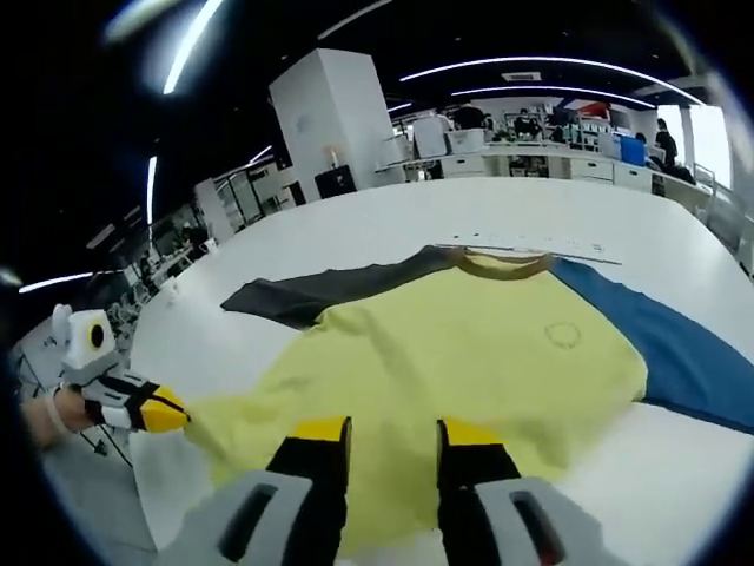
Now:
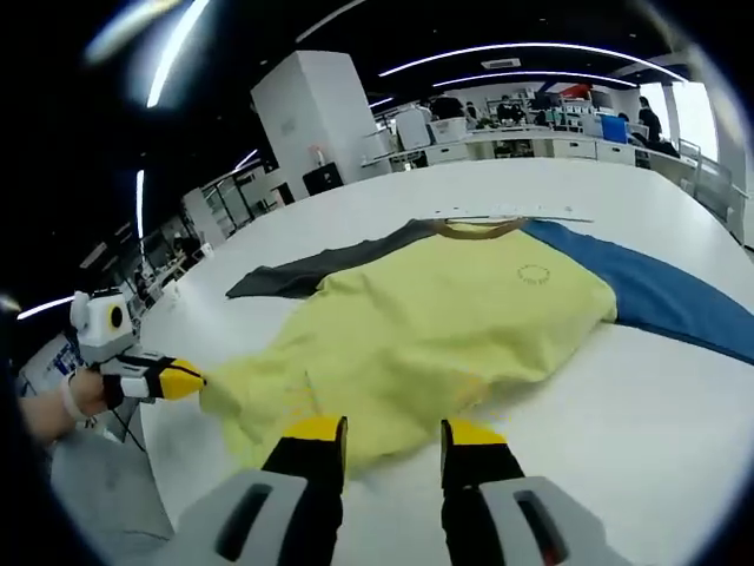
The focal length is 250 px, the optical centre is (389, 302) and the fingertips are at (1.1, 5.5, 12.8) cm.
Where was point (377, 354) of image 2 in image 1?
[378, 416]
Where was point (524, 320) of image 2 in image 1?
[550, 395]
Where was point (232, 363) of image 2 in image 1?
[218, 401]
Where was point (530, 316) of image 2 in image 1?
[556, 391]
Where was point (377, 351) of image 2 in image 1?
[378, 413]
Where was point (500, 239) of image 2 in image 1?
[526, 283]
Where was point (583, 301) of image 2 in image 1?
[614, 375]
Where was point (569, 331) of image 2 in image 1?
[597, 414]
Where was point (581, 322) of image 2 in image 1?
[610, 402]
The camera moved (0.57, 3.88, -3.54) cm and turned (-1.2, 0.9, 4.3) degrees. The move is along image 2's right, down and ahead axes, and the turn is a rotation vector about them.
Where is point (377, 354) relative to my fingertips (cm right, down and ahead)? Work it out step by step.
Match in image 1: (378, 416)
Lens distortion: too large to triangulate
Estimated depth ~ 18.5 cm
Right of the camera = (x - centre x) * depth / focal length = (377 - 389) * 18.5 / 250 = -0.9 cm
Down from the camera = (y - centre y) * depth / focal length = (354 - 302) * 18.5 / 250 = 3.8 cm
From the fingertips = (right, down, depth) - fingertips = (-0.9, 3.8, 18.5) - (1.1, 5.5, 12.8) = (-2.0, -1.7, 5.7) cm
Is that point where the fingertips would close? no
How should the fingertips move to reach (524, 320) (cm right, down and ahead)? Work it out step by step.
Match in image 1: (550, 395)
Lens distortion: too large to triangulate
Estimated depth ~ 16.7 cm
Right of the camera ~ 10.1 cm
Down from the camera ~ 1.3 cm
From the fingertips = (right, down, depth) - fingertips = (10.1, 1.3, 16.7) - (1.1, 5.5, 12.8) = (9.0, -4.2, 3.9) cm
Is that point where the fingertips would close? no
